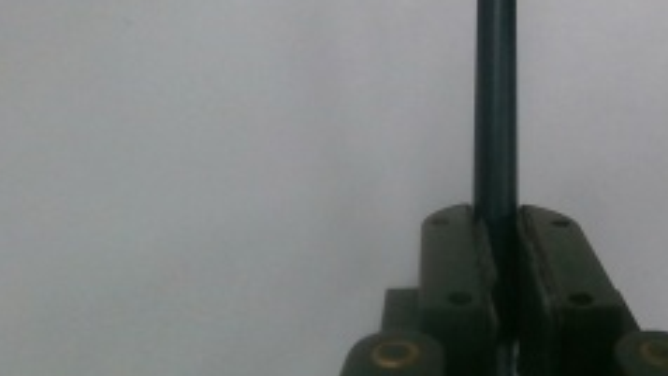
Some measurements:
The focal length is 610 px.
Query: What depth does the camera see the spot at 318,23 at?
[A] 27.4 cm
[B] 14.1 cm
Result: B
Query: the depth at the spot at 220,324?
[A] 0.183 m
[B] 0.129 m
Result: B
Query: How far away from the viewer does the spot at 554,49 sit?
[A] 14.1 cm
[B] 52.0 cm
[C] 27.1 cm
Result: A
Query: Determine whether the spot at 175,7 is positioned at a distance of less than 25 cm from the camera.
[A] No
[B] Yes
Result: B
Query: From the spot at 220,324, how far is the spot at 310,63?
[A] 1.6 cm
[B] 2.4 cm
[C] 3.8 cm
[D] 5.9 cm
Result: D
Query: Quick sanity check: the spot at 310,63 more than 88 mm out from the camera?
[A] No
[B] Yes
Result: B
